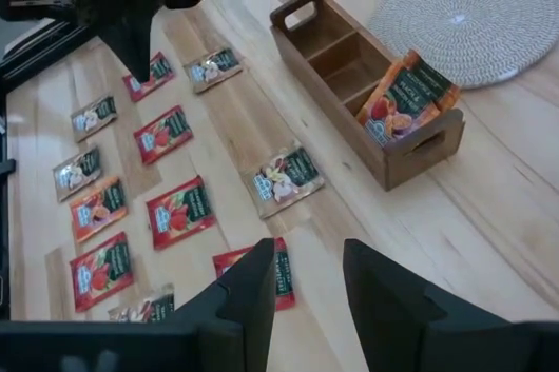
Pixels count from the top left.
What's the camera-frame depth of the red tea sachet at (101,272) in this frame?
The depth is 15.1 inches.

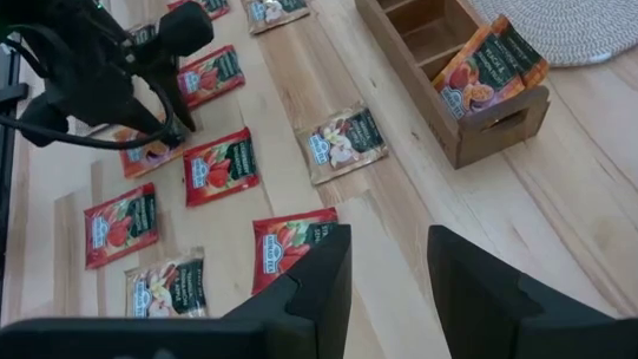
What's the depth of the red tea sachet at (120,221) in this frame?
The depth is 14.6 inches.

